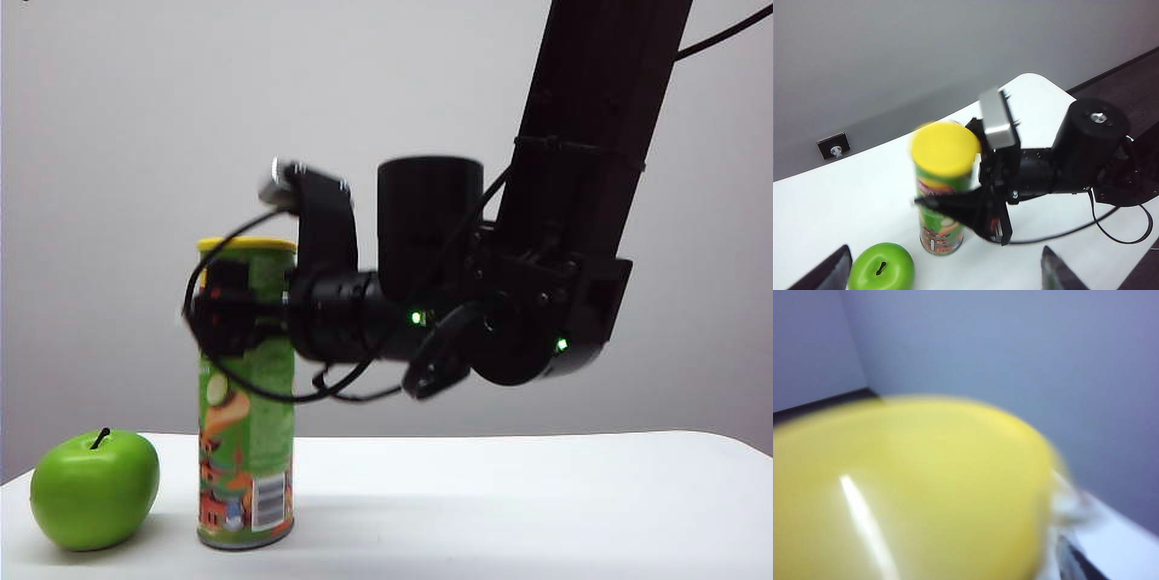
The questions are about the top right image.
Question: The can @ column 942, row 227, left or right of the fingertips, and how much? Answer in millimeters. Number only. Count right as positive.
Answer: -27

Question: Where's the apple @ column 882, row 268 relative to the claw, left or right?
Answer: left

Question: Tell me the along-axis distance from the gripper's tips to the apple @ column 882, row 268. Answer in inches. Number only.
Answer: 6.2

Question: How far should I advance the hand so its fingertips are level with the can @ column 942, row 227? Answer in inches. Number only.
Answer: 7.0

